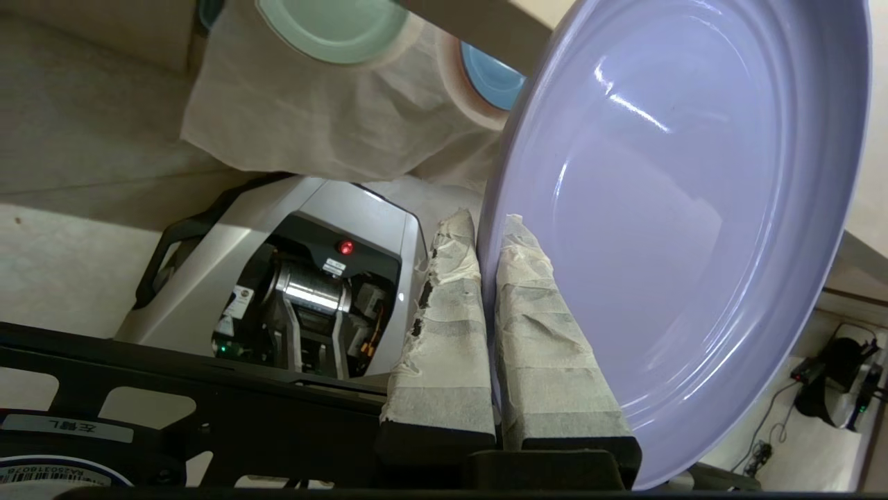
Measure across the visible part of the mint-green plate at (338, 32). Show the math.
Actual span ≈ 15.3 cm
Opposite edges: (277, 32), (399, 32)
Span in the image = 399 - 277 = 122 px
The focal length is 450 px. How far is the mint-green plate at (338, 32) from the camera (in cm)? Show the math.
Depth = focal length · actual span / span in the image = 450 · 15.3 / 122 = 56.4 cm
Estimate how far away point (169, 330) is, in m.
0.759
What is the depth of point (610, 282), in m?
0.179
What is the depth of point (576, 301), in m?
0.174
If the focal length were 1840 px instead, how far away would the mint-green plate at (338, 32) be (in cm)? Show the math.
Depth = focal length · actual span / span in the image = 1840 · 15.3 / 122 = 230.8 cm
